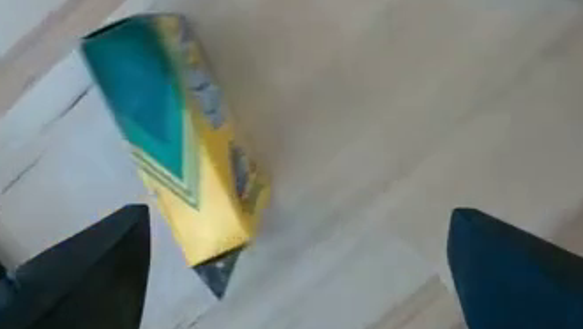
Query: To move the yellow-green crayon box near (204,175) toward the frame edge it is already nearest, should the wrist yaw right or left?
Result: right
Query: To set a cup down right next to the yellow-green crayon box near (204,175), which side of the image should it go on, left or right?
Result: left
